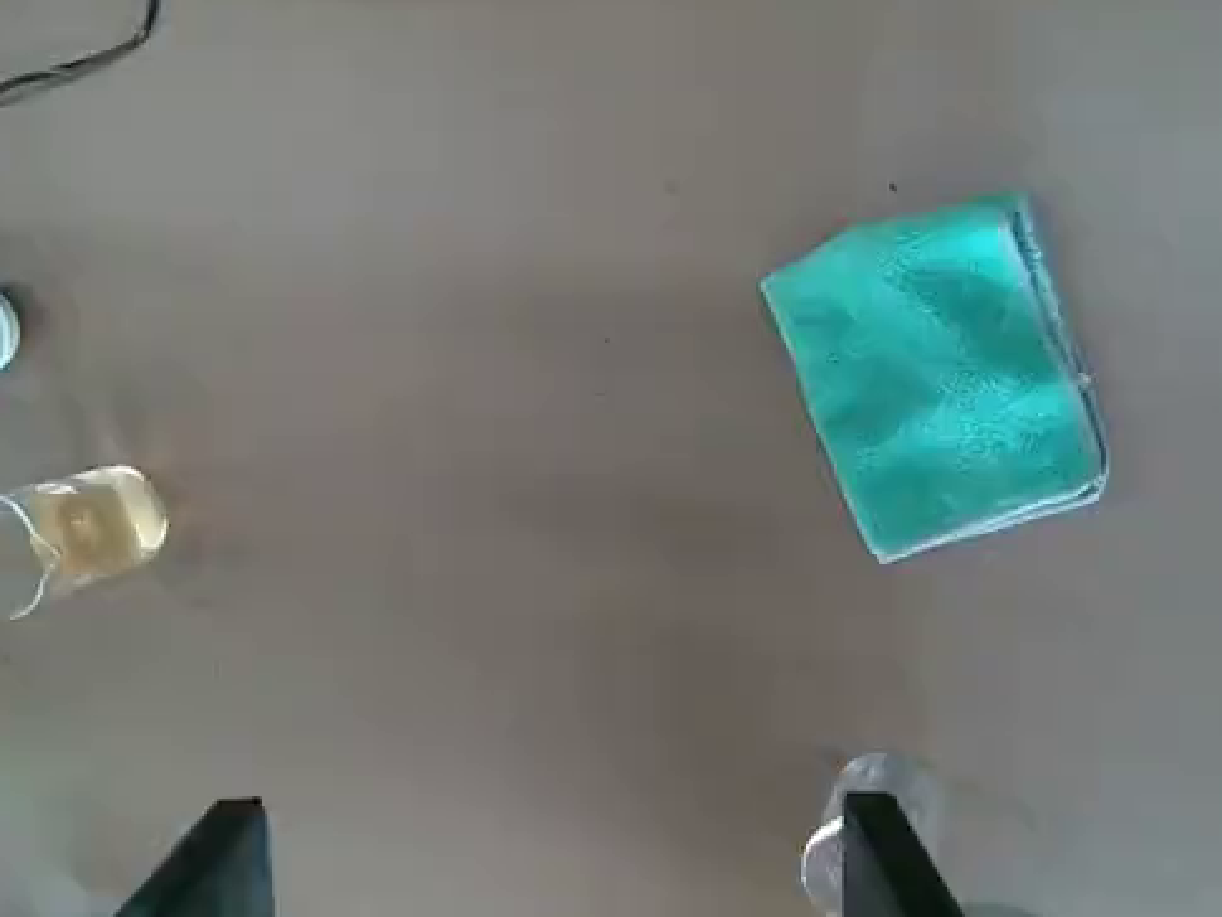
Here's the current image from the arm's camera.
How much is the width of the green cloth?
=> 11.5 cm
